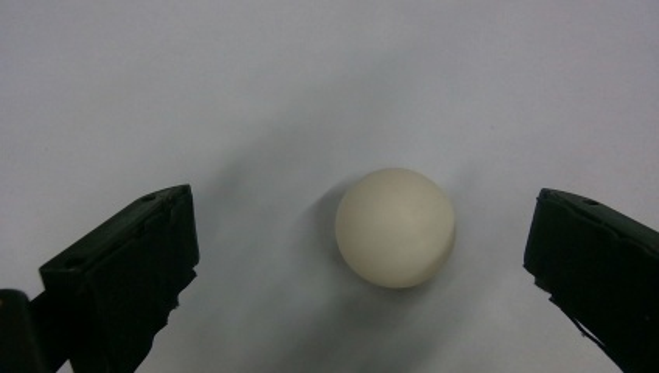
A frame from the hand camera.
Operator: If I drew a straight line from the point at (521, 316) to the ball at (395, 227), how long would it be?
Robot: roughly 6.8 centimetres
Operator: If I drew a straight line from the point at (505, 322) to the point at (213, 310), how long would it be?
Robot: roughly 10.9 centimetres
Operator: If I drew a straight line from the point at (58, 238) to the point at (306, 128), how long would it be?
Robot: roughly 11.1 centimetres
